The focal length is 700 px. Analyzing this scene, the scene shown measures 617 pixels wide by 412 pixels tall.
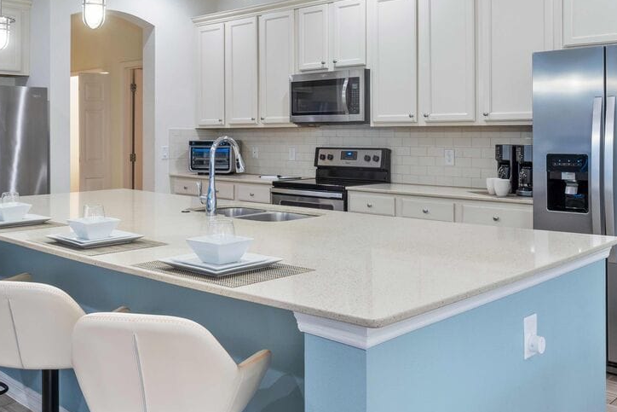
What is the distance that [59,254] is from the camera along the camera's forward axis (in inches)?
90.3

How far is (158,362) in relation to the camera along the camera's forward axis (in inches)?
64.2

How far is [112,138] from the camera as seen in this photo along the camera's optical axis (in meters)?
8.23

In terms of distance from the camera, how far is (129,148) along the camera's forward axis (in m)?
8.01

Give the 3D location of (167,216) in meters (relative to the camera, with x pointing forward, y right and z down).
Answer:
(3.11, -0.64, 0.04)

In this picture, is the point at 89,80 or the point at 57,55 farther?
the point at 89,80

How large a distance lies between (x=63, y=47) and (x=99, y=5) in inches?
108

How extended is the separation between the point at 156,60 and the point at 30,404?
12.3 ft

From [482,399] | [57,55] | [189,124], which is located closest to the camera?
[482,399]

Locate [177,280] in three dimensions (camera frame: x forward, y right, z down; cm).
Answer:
(184, -35, 19)

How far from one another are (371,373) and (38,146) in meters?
4.36

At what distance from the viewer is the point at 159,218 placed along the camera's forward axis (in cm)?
302

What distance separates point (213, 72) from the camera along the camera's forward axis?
6.34 m

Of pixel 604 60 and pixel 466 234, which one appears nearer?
pixel 466 234

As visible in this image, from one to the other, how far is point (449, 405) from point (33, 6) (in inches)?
199

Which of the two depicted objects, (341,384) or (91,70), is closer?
(341,384)

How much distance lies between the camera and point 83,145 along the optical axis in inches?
346

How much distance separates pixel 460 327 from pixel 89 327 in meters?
0.93

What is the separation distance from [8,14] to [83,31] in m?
3.10

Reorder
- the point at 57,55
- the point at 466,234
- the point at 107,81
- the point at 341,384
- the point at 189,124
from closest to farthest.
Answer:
the point at 341,384
the point at 466,234
the point at 57,55
the point at 189,124
the point at 107,81

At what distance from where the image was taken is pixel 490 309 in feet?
6.50

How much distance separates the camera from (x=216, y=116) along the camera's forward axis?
20.8ft

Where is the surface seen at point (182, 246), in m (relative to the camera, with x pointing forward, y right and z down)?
(2.35, -0.43, 0.13)
